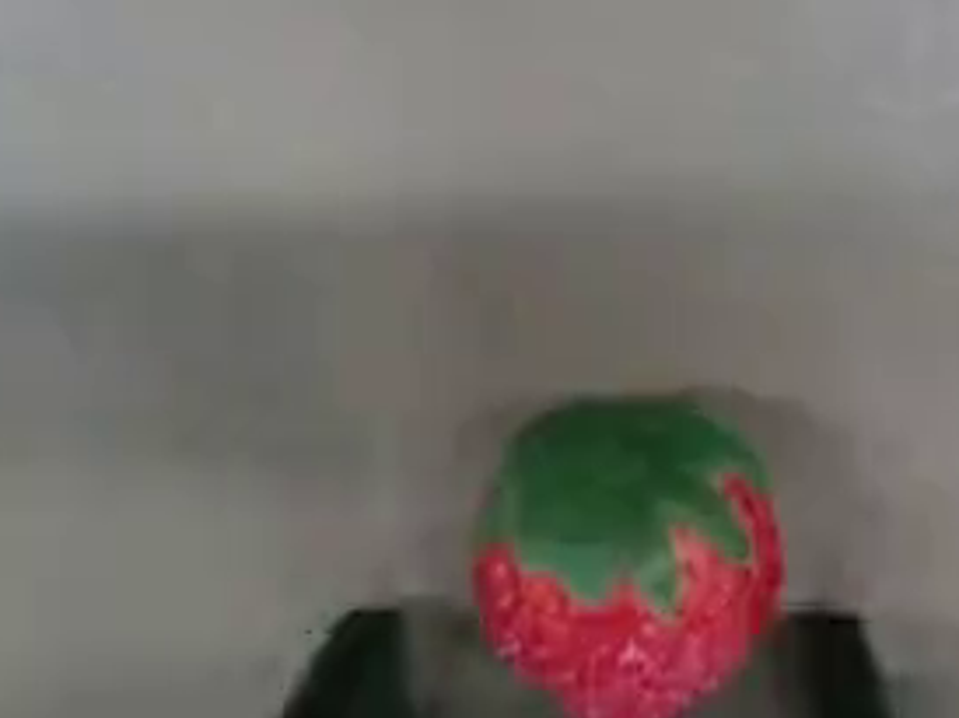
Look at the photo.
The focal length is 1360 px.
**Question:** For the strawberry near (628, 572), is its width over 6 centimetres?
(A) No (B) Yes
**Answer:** A

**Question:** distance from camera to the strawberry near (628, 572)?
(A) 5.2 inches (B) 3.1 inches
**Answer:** A

